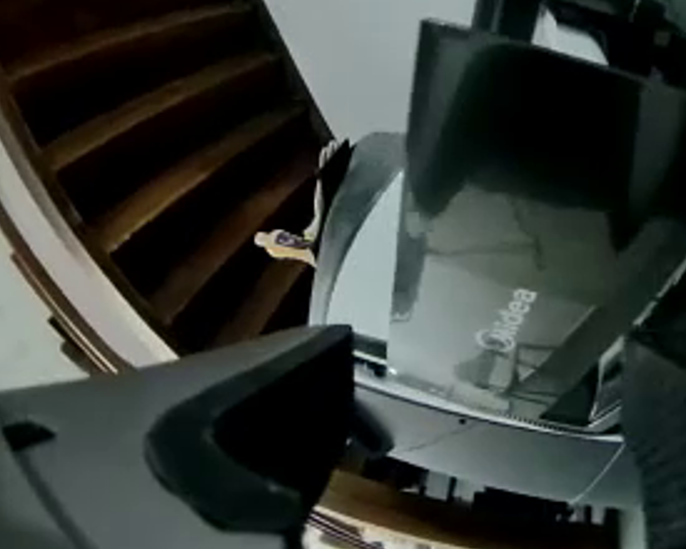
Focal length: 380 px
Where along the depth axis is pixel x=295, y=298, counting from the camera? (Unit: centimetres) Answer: About 178.0 centimetres from the camera.
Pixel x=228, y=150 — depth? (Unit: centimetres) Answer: 152.1 centimetres or so.
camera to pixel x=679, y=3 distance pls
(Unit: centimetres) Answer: 10.8 centimetres.
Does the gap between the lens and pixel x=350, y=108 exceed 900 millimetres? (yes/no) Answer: yes
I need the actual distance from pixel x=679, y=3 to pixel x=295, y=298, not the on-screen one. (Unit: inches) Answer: That's roughly 68.1 inches.
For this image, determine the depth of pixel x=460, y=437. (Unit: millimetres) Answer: It's roughly 714 millimetres from the lens.
